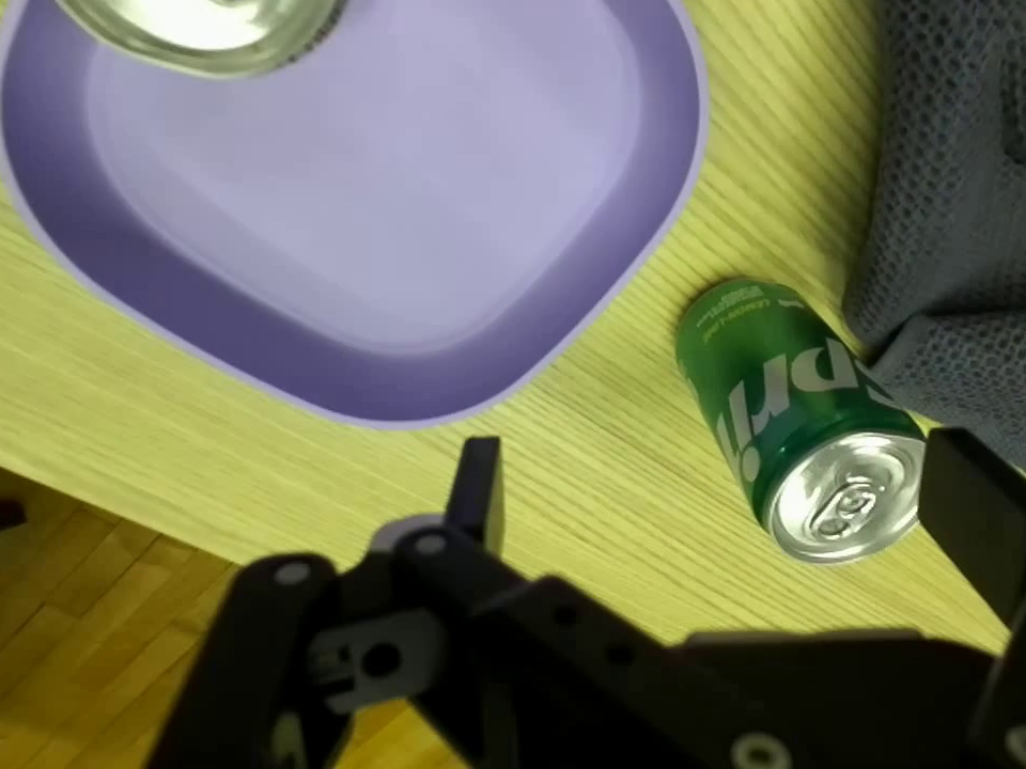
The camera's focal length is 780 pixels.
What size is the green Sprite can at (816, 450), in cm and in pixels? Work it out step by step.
Actual span ≈ 11.3 cm
Opposite edges: (689, 309), (896, 538)
Apparent span = √((896 - 689)² + (538 - 309)²) = 309 px
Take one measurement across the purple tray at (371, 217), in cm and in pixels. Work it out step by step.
Actual span ≈ 20.0 cm
Opposite edges: (21, 213), (675, 213)
Apparent span = 675 - 21 = 654 px
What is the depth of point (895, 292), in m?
0.305
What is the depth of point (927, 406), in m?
0.336
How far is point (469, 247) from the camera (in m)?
0.288
